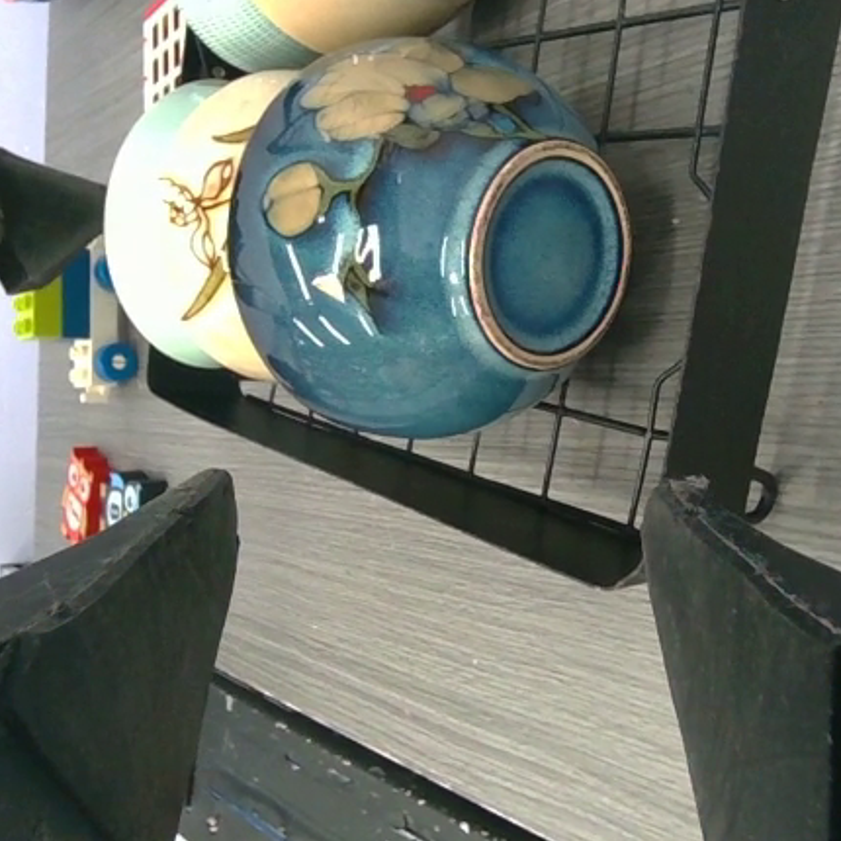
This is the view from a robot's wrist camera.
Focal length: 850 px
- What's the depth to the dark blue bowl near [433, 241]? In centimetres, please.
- Approximately 20.5 centimetres.
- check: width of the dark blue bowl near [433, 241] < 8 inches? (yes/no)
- Yes.
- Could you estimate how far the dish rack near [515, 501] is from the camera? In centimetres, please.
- Close to 31.7 centimetres.
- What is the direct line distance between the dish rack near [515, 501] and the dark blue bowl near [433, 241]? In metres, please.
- About 0.139 metres apart.
